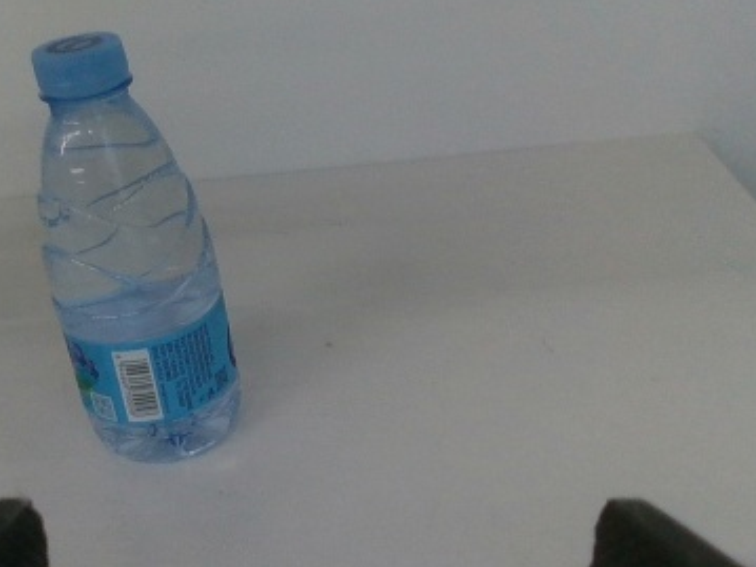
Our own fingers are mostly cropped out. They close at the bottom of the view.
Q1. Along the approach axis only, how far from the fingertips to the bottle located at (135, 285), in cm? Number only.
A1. 22.5

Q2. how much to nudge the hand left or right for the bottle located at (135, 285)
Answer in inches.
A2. 2.2 left

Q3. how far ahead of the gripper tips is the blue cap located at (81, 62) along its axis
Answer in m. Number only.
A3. 0.222

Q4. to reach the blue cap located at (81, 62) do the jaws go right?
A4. No.

